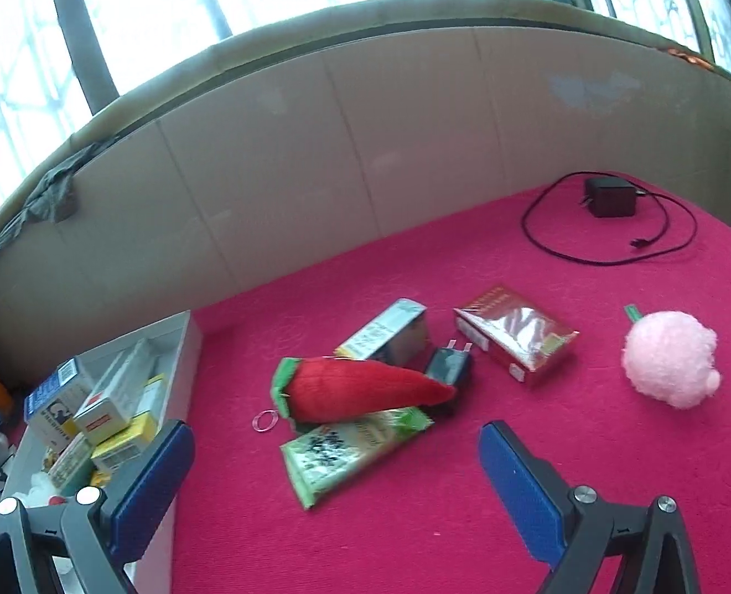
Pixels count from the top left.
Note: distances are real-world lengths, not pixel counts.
(1) Now find how far the spot at <177, 435> is from the spot at <47, 285>. A rough figure will do.
Solution: about 48cm
(2) Compare the depth of the spot at <78, 228> and the spot at <607, 334>; which is closer to the camera?
Solution: the spot at <607, 334>
(3) depth from camera for the spot at <445, 101>
A rough figure will do.
Solution: about 37cm
(4) How far from the camera would you say the spot at <301, 262> is? A rough figure will do.
Solution: about 43cm
(5) Looking at this photo, what's the depth of the spot at <47, 285>? A rough figure will do.
Solution: about 33cm
